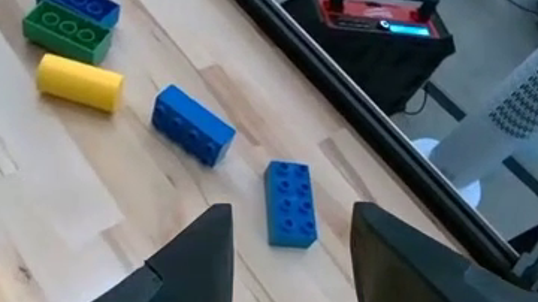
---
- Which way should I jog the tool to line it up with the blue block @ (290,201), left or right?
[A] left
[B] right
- B
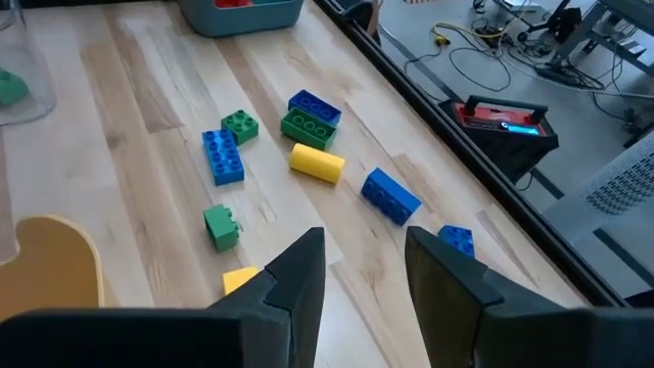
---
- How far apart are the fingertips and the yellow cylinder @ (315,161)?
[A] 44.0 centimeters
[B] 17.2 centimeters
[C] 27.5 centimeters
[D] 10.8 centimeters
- C
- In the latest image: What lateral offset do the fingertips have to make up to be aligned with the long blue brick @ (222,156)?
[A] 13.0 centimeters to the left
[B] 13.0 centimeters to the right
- A
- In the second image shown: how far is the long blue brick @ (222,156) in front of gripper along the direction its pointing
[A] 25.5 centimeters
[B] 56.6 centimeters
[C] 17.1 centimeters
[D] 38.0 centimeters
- A
